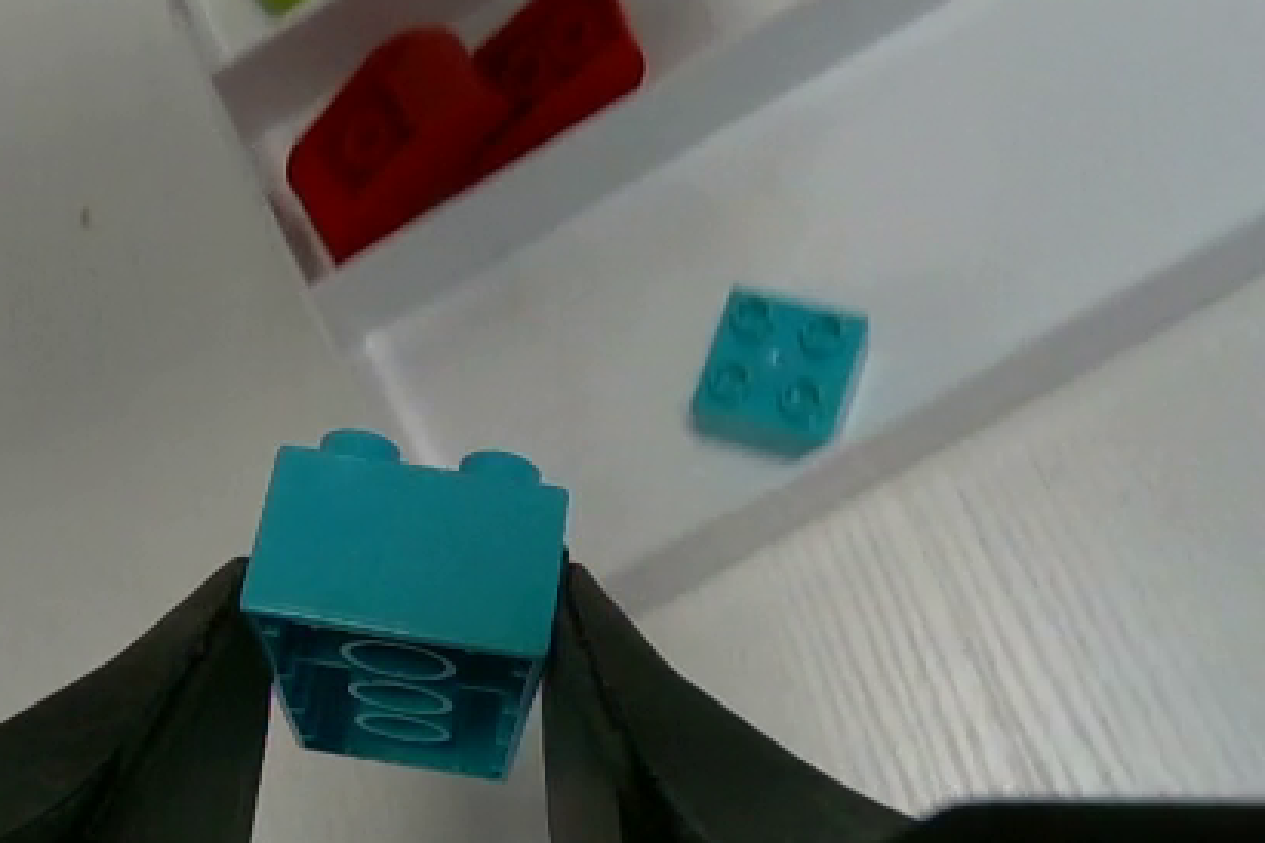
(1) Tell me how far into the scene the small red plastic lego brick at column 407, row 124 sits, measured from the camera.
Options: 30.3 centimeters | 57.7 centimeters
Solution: 30.3 centimeters
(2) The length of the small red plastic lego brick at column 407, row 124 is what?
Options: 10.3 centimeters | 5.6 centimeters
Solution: 5.6 centimeters
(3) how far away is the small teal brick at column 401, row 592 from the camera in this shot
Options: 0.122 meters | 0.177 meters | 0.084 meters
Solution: 0.122 meters
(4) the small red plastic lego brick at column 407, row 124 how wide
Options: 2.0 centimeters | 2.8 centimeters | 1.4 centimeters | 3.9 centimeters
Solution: 3.9 centimeters
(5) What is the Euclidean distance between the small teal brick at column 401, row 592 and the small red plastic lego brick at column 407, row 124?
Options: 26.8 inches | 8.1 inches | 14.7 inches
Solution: 8.1 inches
